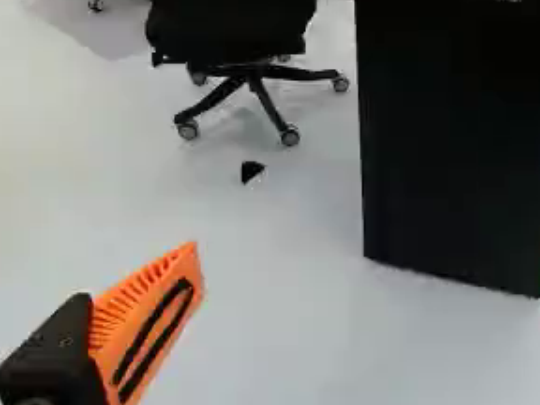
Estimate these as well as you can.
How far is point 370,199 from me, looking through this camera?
about 100 cm
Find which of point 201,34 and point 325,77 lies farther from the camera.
point 325,77
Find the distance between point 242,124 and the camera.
about 168 cm
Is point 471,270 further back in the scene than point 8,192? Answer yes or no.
no
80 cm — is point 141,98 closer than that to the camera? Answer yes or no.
no
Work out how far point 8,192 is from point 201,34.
about 83 cm
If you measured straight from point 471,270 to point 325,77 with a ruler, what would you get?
about 96 cm
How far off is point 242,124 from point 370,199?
about 80 cm
